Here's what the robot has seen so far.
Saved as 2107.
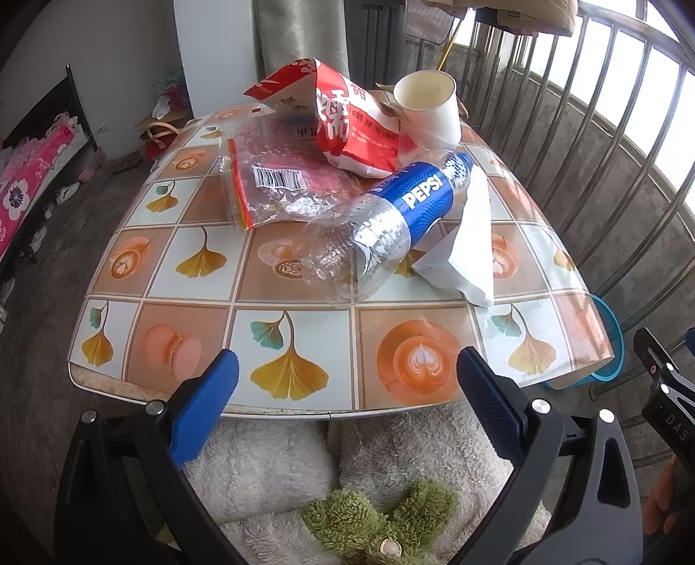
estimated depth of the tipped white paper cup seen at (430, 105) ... 228 mm
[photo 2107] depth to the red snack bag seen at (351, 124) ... 220 mm
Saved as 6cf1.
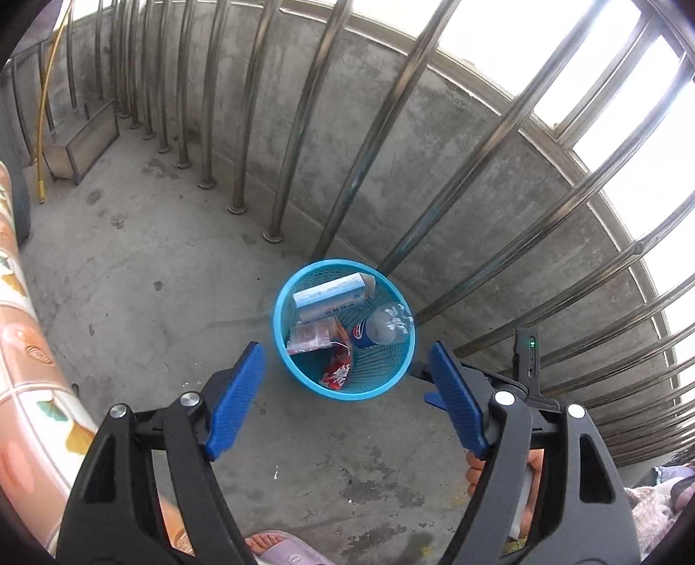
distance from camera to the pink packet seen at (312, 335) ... 490 mm
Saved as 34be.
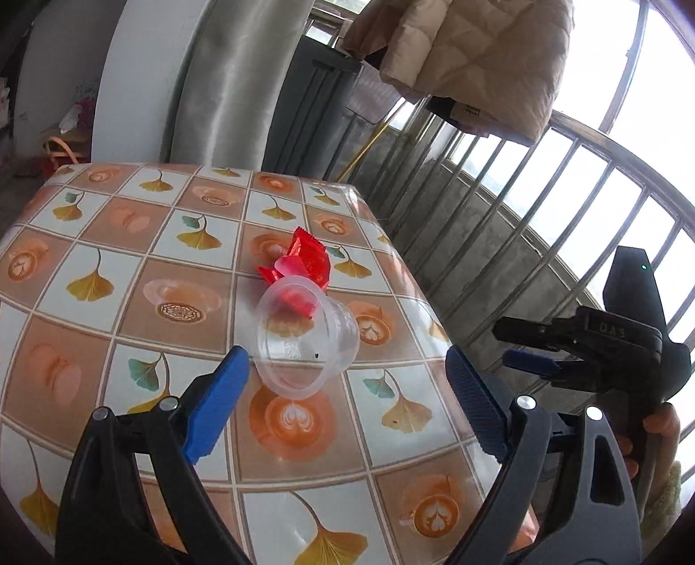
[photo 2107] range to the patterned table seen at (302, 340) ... 195 mm
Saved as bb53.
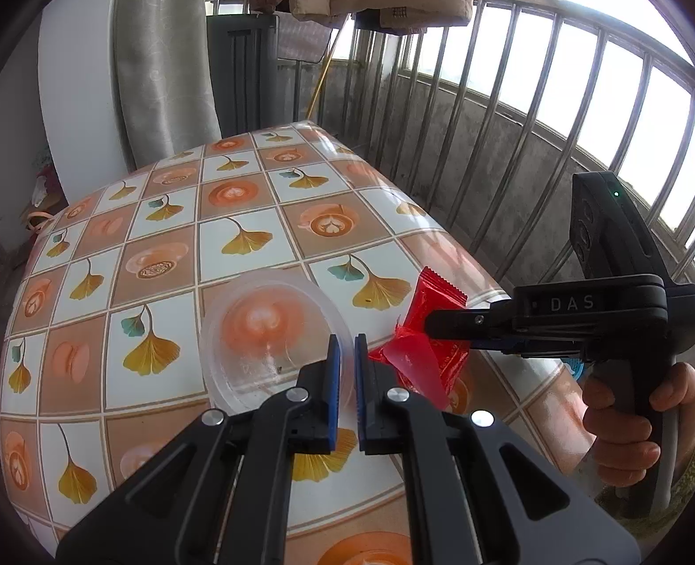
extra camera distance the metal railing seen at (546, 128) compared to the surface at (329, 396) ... 528 mm
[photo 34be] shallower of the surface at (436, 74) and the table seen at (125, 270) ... the table seen at (125, 270)
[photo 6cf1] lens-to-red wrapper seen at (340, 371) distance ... 490 mm
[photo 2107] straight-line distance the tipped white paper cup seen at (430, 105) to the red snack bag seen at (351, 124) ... 90 mm
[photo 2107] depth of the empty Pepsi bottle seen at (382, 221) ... 184 mm
